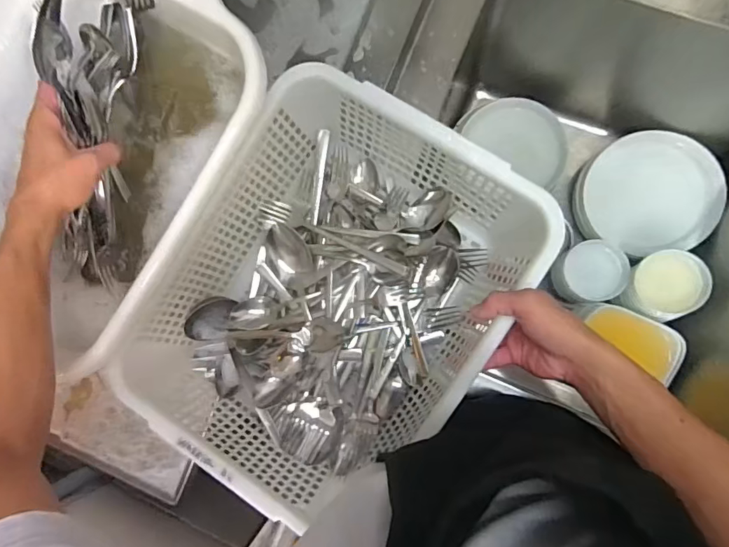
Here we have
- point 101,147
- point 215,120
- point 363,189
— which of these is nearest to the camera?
point 101,147

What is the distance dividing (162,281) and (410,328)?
0.948 ft

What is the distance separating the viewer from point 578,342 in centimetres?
45.1

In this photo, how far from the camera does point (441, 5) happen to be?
2.297 ft

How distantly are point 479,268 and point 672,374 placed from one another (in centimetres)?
41.5

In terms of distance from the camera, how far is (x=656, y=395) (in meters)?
0.421

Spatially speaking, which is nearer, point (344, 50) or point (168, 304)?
point (168, 304)

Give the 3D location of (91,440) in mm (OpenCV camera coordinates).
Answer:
(-378, 231, 642)

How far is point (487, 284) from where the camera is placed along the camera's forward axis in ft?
1.909

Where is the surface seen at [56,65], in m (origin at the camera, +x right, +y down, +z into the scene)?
(-0.282, -0.190, 0.438)

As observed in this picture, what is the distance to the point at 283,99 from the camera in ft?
1.770

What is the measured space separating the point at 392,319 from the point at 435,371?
0.265 feet

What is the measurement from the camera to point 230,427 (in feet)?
1.847

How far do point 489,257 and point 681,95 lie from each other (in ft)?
1.894

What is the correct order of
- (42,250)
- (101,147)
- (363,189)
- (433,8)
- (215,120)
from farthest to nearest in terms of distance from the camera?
(433,8), (363,189), (215,120), (101,147), (42,250)

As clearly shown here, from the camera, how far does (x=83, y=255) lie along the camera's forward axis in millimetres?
496

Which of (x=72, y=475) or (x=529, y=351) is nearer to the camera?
(x=529, y=351)

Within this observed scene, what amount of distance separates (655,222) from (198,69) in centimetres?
79.2

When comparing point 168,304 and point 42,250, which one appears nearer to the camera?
point 42,250

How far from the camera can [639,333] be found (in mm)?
777

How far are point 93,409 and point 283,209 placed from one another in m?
0.392

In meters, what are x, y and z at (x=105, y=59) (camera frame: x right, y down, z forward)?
(-0.255, -0.209, 0.472)

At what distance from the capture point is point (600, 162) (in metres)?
0.926
